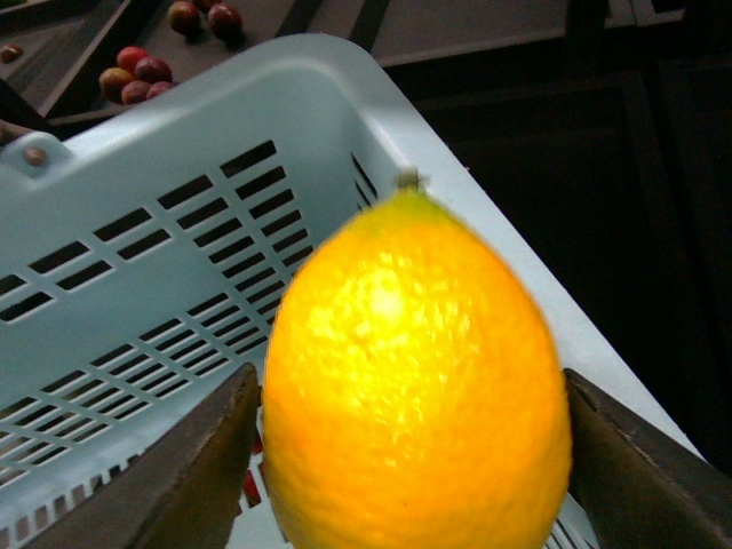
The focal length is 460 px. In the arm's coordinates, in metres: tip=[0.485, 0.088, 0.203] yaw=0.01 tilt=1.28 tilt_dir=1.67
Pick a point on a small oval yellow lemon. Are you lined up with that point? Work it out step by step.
Small oval yellow lemon: at (415, 399)
Where the gripper would land if lowered straight down: (402, 382)
Error right in the picture ≈ 0.007 m
Error up in the picture ≈ -0.018 m
Picture right, in the arm's axes = (cos(yaw), sin(yaw)) = (cos(0.01), sin(0.01)) = (1.000, 0.010)
Picture up, in the arm's axes = (-sin(yaw), cos(yaw)) = (-0.010, 1.000)
Move = error right × picture right + error up × picture up = 0.007 × (1.000, 0.010) + (-0.018) × (-0.010, 1.000) = (0.007, -0.018) m
New position = tip + move = (0.485, 0.088) + (0.007, -0.018) = (0.492, 0.070) m
Distance to move = √(0.007² + (-0.018)²) = 0.019 m
Lined up (within 0.02 m)? 0.019 < 0.02, so yes
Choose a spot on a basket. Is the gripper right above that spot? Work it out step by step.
Basket: at (161, 229)
Where the gripper would land if lowered straight down: (402, 382)
Error right in the picture ≈ -0.118 m
Error up in the picture ≈ 0.113 m
Picture right, in the arm's axes = (cos(yaw), sin(yaw)) = (cos(0.01), sin(0.01)) = (1.000, 0.010)
Picture up, in the arm's axes = (-sin(yaw), cos(yaw)) = (-0.010, 1.000)
Move = error right × picture right + error up × picture up = -0.118 × (1.000, 0.010) + 0.113 × (-0.010, 1.000) = (-0.119, 0.112) m
New position = tip + move = (0.485, 0.088) + (-0.119, 0.112) = (0.366, 0.200) m
Distance to move = √((-0.119)² + 0.112²) = 0.163 m
Lined up (within 0.02 m)? 0.163 ≥ 0.02, so no
